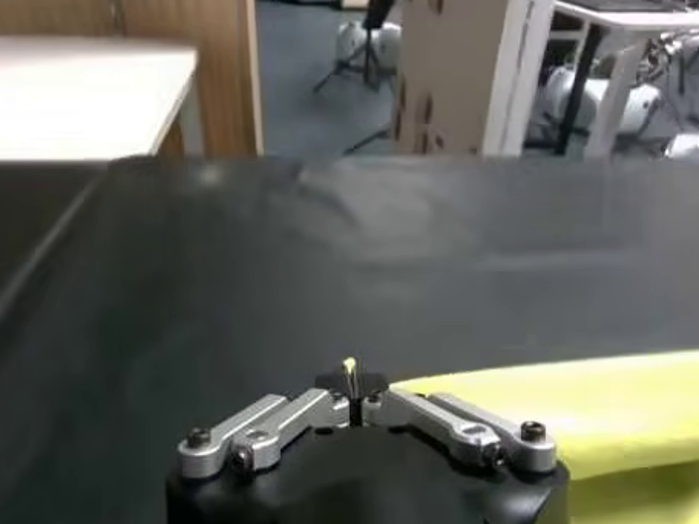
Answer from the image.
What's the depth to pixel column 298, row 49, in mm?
4098mm
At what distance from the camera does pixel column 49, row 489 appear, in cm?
23.7cm
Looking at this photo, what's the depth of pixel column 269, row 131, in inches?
107.2in
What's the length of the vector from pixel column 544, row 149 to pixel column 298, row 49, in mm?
2407mm
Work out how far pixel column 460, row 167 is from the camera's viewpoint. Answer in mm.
542mm
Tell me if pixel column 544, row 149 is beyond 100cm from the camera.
Yes
